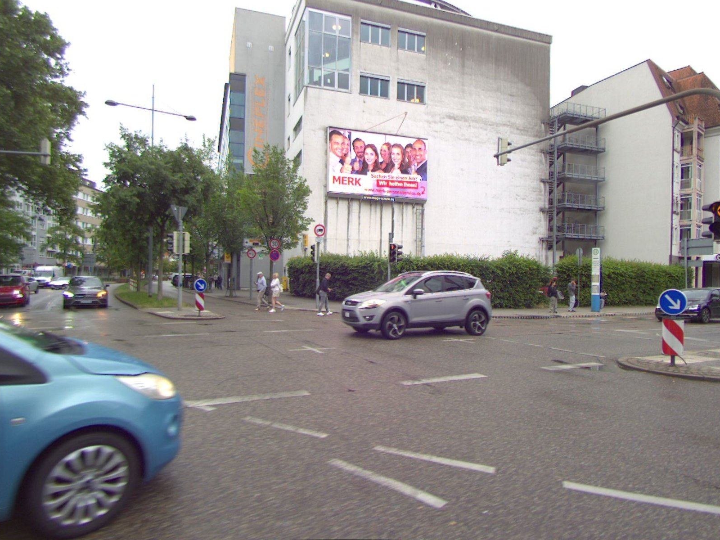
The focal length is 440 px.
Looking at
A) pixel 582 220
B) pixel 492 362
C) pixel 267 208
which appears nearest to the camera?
pixel 492 362

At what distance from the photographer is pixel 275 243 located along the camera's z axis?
2416cm

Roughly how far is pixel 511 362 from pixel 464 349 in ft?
4.24

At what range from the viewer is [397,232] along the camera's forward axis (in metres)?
40.2

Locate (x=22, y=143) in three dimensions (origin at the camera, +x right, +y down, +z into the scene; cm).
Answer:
(-1442, -520, 1862)

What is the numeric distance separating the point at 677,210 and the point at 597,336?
39127 millimetres

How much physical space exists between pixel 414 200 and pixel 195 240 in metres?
19.7

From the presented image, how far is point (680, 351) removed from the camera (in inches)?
367

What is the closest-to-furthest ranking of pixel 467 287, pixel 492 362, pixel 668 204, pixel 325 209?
pixel 492 362
pixel 467 287
pixel 325 209
pixel 668 204

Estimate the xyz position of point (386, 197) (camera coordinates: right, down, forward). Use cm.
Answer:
(236, -612, 3933)

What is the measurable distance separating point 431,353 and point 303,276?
22.8 metres

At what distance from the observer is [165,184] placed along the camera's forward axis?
64.0 ft

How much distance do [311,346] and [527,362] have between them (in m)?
4.16

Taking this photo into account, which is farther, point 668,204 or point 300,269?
point 668,204

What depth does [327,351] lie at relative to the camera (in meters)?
8.43

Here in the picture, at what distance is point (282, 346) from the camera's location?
29.0 ft

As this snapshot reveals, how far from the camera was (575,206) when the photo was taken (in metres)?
46.8

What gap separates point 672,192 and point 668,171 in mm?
1944

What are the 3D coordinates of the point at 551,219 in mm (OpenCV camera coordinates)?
(19227, -4895, 45028)

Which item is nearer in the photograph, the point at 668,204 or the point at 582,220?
the point at 668,204

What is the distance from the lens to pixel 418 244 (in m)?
40.9

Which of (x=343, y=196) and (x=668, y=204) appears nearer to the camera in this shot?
(x=343, y=196)

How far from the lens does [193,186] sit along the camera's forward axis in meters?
20.6
